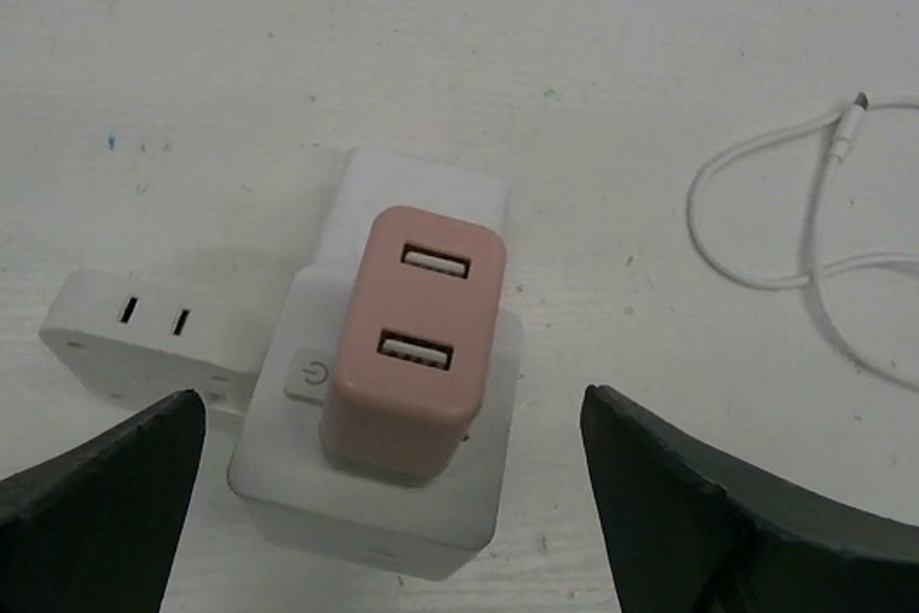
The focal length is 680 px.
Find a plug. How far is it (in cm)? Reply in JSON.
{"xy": [407, 388], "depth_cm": 11.9}
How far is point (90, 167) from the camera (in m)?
0.224
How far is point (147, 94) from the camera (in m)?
0.231
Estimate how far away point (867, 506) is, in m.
0.249
